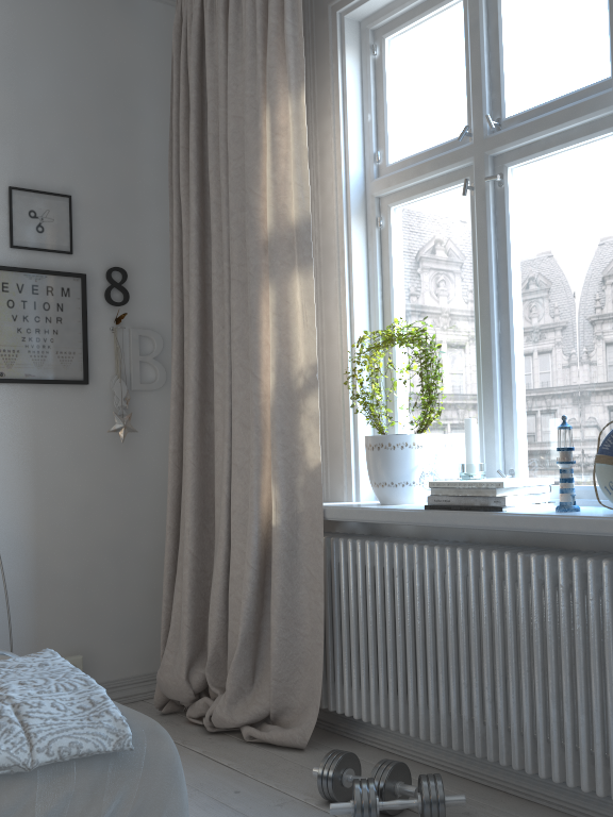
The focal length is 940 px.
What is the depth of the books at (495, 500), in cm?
253.9
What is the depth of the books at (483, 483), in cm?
252.5
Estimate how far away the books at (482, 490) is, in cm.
252.8
